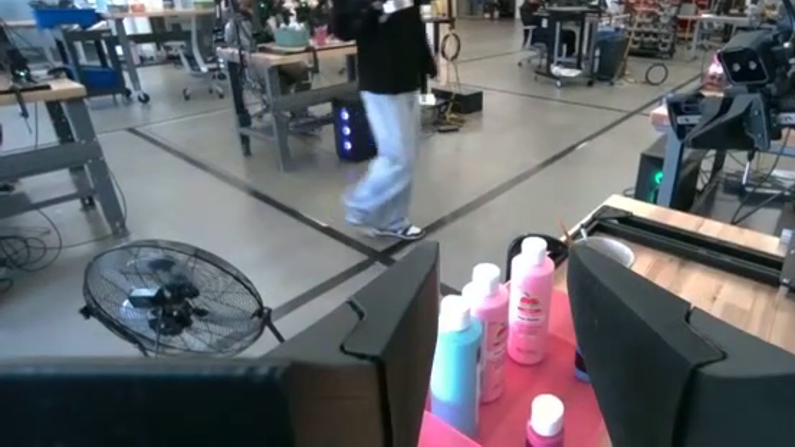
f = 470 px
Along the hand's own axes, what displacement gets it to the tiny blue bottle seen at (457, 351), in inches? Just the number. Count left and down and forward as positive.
+0.6, +8.9, +9.9
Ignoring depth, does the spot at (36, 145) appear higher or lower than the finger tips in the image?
Higher.
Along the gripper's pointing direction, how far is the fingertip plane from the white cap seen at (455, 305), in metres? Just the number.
0.270
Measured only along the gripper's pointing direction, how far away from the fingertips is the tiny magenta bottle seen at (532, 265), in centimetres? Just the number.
37.1
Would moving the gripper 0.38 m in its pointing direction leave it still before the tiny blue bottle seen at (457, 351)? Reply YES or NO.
NO.
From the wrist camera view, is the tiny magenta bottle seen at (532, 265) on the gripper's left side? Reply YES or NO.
NO.
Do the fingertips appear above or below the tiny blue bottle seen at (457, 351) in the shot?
Above.
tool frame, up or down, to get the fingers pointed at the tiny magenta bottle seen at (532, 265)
down
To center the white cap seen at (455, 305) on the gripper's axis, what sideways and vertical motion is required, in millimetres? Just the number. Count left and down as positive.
+18, +188
